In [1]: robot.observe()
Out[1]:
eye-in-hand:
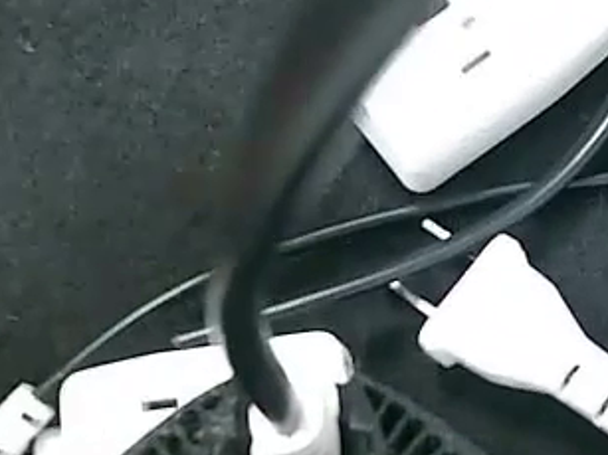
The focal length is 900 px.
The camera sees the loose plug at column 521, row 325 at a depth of 5.6 in.
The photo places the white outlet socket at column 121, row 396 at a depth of 5.9 in.
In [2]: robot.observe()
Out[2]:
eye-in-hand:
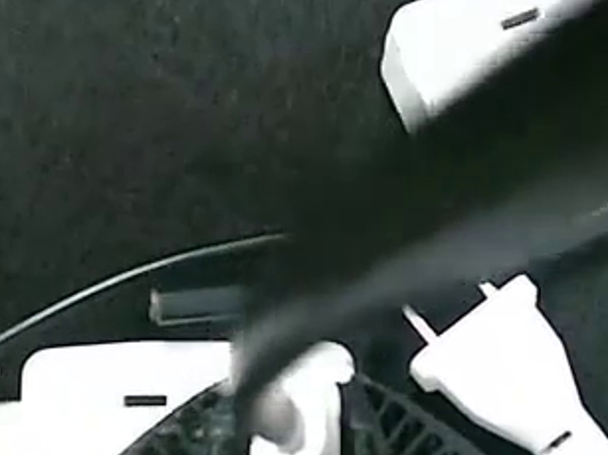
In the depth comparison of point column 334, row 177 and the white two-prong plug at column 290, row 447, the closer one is the white two-prong plug at column 290, row 447.
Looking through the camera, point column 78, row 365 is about 5.4 in away.
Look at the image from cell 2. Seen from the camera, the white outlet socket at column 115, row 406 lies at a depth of 5.4 in.
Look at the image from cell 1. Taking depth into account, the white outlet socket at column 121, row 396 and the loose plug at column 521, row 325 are 2.6 in apart.
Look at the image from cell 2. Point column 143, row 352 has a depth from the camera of 5.4 in.
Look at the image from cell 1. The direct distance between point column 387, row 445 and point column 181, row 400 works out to 1.7 in.
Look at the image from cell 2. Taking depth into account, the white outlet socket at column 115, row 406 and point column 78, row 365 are 0.3 in apart.
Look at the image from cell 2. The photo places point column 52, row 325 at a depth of 5.9 in.
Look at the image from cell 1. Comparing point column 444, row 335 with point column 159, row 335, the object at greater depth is point column 159, row 335.
